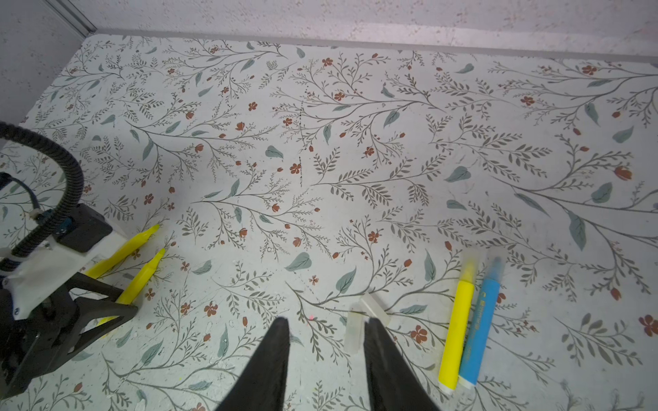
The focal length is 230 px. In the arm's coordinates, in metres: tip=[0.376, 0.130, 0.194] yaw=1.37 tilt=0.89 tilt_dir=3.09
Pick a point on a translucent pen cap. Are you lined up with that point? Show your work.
Translucent pen cap: pixel (354, 332)
Spot straight below the gripper: (354, 318)
Error right in the picture ≈ -0.001 m
Error up in the picture ≈ -0.012 m
Picture right, in the arm's axes = (cos(yaw), sin(yaw)) = (cos(1.37), sin(1.37)) = (0.199, 0.980)
Picture up, in the arm's axes = (-sin(yaw), cos(yaw)) = (-0.980, 0.199)
Move = error right × picture right + error up × picture up = -0.001 × (0.199, 0.980) + (-0.012) × (-0.980, 0.199) = (0.012, -0.003) m
Goal = tip + move = (0.376, 0.130) + (0.012, -0.003) = (0.388, 0.127) m
Distance to move = √(0.012² + (-0.003)²) = 0.012 m
Lined up (within 0.02 m)? 0.012 < 0.02, so yes
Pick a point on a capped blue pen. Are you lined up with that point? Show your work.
Capped blue pen: pixel (479, 327)
Spot straight below the gripper: (354, 318)
Error right in the picture ≈ 0.124 m
Error up in the picture ≈ -0.004 m
Picture right, in the arm's axes = (cos(yaw), sin(yaw)) = (cos(1.37), sin(1.37)) = (0.199, 0.980)
Picture up, in the arm's axes = (-sin(yaw), cos(yaw)) = (-0.980, 0.199)
Move = error right × picture right + error up × picture up = 0.124 × (0.199, 0.980) + (-0.004) × (-0.980, 0.199) = (0.029, 0.121) m
Goal = tip + move = (0.376, 0.130) + (0.029, 0.121) = (0.405, 0.251) m
Distance to move = √(0.029² + 0.121²) = 0.124 m
Lined up (within 0.02 m)? 0.124 ≥ 0.02, so no
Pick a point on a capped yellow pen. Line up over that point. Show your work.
Capped yellow pen: pixel (458, 327)
Spot straight below the gripper: (354, 318)
Error right in the picture ≈ 0.104 m
Error up in the picture ≈ -0.005 m
Picture right, in the arm's axes = (cos(yaw), sin(yaw)) = (cos(1.37), sin(1.37)) = (0.199, 0.980)
Picture up, in the arm's axes = (-sin(yaw), cos(yaw)) = (-0.980, 0.199)
Move = error right × picture right + error up × picture up = 0.104 × (0.199, 0.980) + (-0.005) × (-0.980, 0.199) = (0.026, 0.101) m
Goal = tip + move = (0.376, 0.130) + (0.026, 0.101) = (0.402, 0.231) m
Distance to move = √(0.026² + 0.101²) = 0.104 m
Lined up to begin with (within 0.02 m)? 0.104 ≥ 0.02, so no
